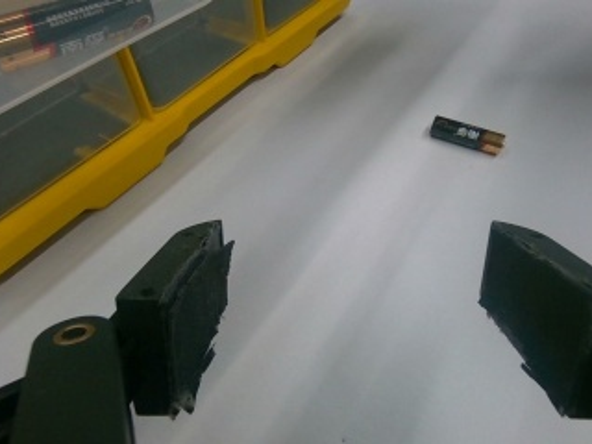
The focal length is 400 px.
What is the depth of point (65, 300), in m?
0.206
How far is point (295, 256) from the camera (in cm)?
22.3
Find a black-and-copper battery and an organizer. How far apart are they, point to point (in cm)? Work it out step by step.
Black-and-copper battery: at (468, 135), depth ≈ 27.3 cm
Organizer: at (65, 137), depth ≈ 21.7 cm
Difference across the image ≈ 24.1 cm
Depth difference = 27.3 - 21.7 = 5.6 cm
Straight-line distance = √(difference across the image² + depth difference²) = √(24.1² + 5.6²) = 24.7 cm
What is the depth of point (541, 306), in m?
0.080
